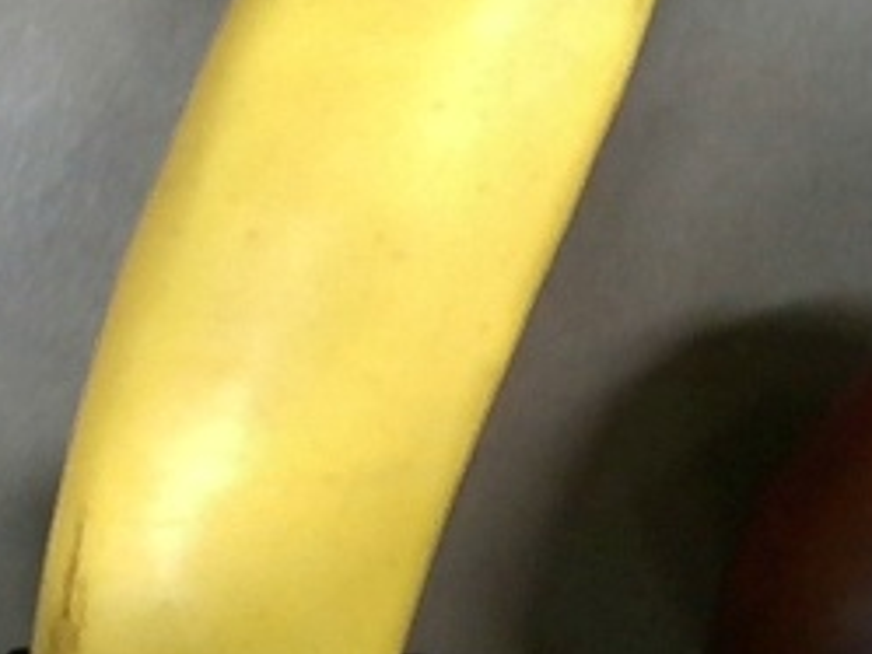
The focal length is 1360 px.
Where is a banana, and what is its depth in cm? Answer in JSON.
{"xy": [432, 36], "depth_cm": 10.7}
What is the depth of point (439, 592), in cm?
16.2
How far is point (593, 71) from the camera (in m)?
0.110
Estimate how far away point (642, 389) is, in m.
0.155
